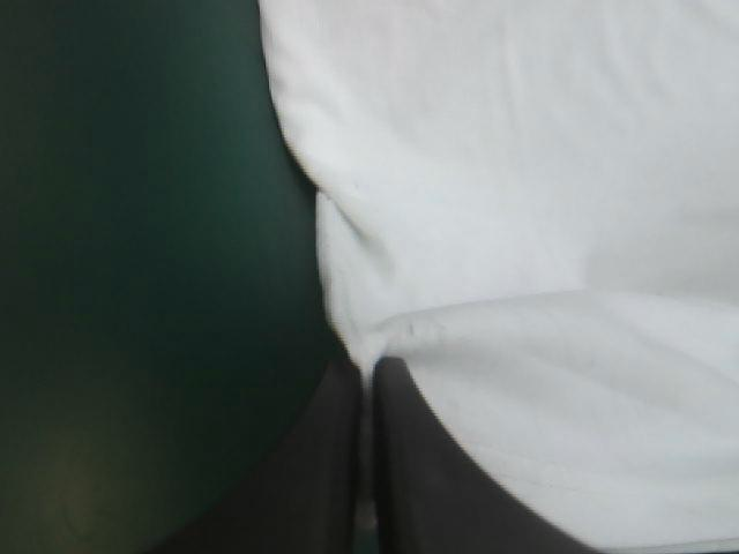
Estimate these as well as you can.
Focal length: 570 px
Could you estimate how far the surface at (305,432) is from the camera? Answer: 87 millimetres
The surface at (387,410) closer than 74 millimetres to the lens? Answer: No
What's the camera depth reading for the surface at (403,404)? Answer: 95 millimetres
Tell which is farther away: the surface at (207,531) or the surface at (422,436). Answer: The surface at (422,436)
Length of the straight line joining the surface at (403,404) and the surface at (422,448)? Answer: 13 millimetres
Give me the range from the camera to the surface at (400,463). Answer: 79 millimetres
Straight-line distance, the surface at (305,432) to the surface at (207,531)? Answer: 26 millimetres
